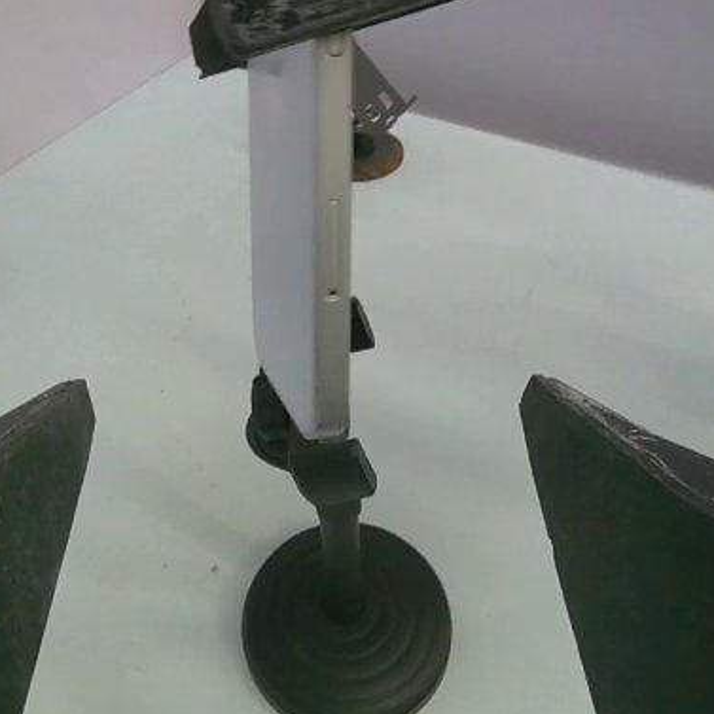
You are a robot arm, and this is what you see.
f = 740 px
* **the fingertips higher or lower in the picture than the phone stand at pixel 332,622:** higher
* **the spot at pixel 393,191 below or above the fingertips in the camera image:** above
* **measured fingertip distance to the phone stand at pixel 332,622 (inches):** 12
